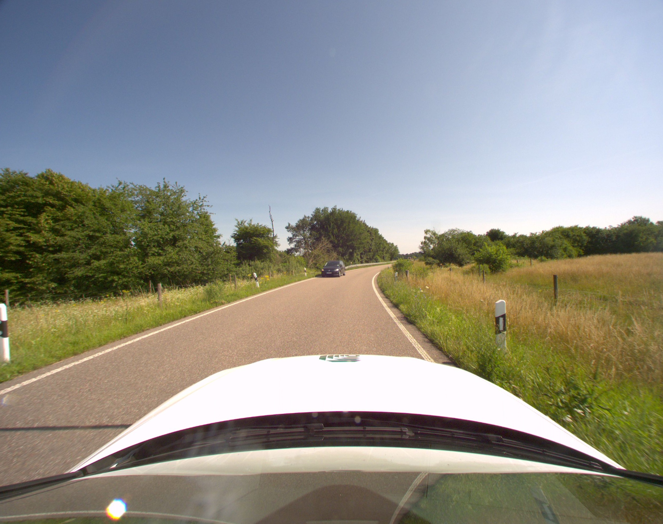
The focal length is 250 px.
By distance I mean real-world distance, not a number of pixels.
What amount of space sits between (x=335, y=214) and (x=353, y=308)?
140ft

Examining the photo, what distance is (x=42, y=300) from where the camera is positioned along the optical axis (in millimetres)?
16670

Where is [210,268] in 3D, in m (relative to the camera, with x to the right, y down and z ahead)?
(-11.33, 0.72, 22.29)

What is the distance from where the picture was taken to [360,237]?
157 feet

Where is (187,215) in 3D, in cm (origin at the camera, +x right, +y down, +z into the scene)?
(-1367, -413, 2278)

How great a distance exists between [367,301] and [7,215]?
23785mm

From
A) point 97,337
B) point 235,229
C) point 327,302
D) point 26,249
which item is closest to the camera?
point 97,337

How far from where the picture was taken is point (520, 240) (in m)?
52.2

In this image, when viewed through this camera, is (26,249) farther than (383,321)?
Yes

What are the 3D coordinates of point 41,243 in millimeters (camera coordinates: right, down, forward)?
(-19496, -1077, 16425)

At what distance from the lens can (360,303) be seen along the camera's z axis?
8.70 m

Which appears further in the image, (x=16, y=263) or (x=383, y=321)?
(x=16, y=263)

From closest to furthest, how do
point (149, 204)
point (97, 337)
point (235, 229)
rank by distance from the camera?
1. point (97, 337)
2. point (149, 204)
3. point (235, 229)

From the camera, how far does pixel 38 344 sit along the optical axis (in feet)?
14.9

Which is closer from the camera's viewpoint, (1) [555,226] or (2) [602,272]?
(2) [602,272]

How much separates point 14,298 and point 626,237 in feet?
322

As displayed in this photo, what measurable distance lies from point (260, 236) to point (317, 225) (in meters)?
23.3

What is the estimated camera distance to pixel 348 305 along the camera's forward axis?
333 inches

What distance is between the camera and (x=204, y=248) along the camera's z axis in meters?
23.6

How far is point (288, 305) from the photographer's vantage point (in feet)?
27.7

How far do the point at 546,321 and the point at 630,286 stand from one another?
12.6m

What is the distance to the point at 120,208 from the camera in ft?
63.8

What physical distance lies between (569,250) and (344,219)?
51271 mm
